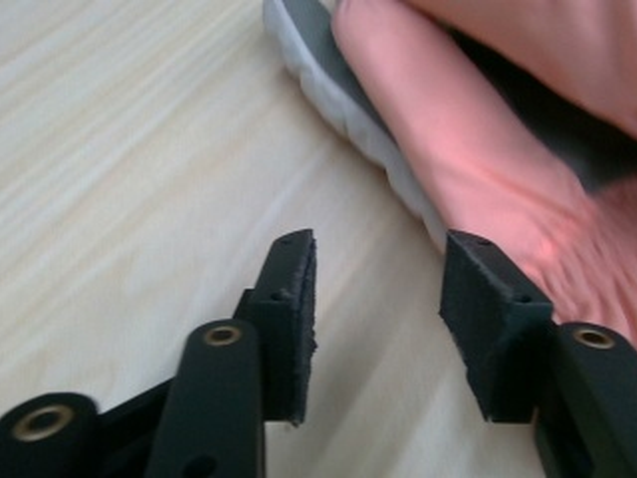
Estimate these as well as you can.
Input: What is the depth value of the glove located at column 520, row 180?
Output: 142 millimeters
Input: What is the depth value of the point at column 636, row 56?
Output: 115 millimeters
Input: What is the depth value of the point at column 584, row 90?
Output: 131 millimeters
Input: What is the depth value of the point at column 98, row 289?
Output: 150 millimeters
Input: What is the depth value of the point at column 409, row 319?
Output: 144 millimeters
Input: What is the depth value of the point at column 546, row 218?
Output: 138 millimeters
